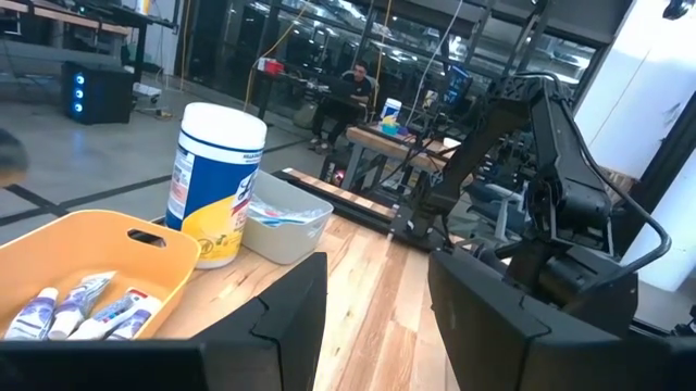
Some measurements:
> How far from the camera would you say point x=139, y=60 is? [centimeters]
379 cm
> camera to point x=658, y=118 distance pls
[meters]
3.61 m
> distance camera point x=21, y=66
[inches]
111 in
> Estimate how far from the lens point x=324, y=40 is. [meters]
4.52 m
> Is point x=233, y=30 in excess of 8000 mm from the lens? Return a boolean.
false
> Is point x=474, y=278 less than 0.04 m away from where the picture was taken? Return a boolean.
false
